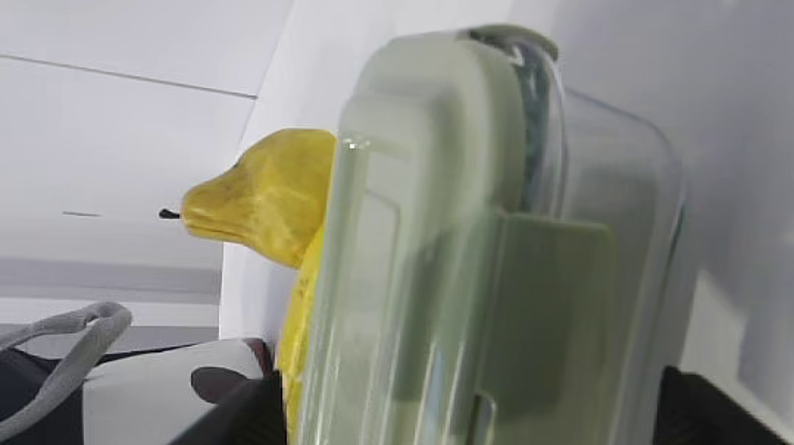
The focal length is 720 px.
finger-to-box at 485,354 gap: 1.3 centimetres
